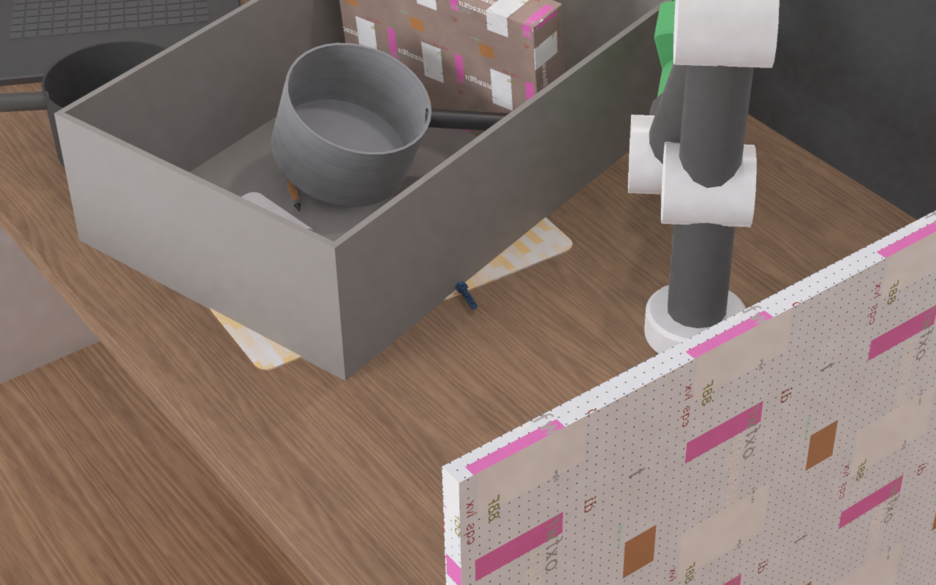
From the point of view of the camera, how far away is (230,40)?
1997 millimetres

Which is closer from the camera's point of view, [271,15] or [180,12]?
[271,15]

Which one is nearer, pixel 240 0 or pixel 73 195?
pixel 73 195

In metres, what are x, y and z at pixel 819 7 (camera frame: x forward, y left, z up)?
(1.935, -0.399, 0.324)

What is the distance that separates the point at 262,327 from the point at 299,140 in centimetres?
23.9

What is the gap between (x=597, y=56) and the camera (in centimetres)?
190.1

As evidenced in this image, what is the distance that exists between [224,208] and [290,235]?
0.091 metres

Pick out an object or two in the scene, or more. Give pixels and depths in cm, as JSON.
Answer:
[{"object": "pot", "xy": [356, 118], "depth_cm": 203.7}, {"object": "bolt", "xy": [466, 294], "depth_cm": 182.5}]

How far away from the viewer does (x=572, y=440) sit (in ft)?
4.045

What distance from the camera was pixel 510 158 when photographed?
1832 millimetres

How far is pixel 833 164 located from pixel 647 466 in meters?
0.817

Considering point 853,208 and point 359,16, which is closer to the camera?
point 853,208

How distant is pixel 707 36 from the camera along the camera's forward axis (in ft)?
4.854

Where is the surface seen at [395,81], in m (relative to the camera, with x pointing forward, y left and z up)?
(2.002, 0.085, 0.248)

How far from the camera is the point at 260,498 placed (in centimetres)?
160.8

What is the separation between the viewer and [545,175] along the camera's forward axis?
1.911 m

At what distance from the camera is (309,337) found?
1.737 metres

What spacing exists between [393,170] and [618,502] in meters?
0.714
